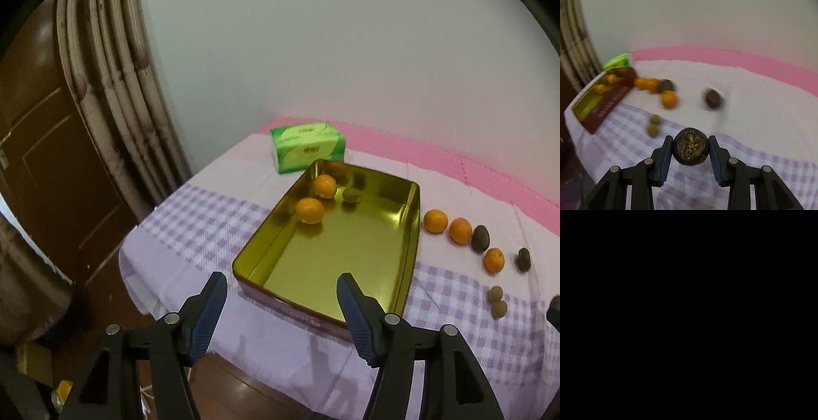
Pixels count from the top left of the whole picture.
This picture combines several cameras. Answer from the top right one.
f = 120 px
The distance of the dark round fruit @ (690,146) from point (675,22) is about 54 cm.
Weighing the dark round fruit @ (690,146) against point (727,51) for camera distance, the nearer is the dark round fruit @ (690,146).
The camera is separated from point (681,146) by 10 cm.
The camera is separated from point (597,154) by 18 cm.
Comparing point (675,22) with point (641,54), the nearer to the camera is point (675,22).
